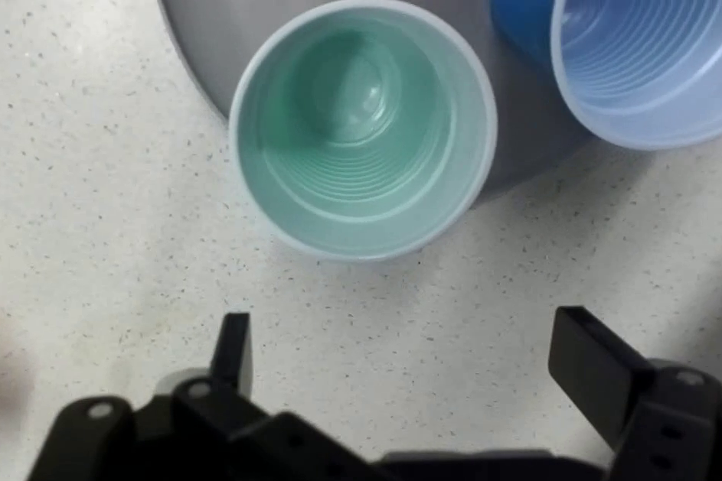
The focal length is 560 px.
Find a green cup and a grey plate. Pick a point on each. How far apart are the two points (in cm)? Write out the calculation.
Green cup: pixel (364, 105), depth ≈ 30.3 cm
Grey plate: pixel (221, 29), depth ≈ 28.5 cm
Gap in the image plane ≈ 8.2 cm
Depth gap = 30.3 - 28.5 = 1.8 cm
Total distance = √(gap in the image plane² + depth gap²) = √(8.2² + 1.8²) = 8.4 cm
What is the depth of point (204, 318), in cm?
36.8
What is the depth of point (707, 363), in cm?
38.0
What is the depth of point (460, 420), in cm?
40.4
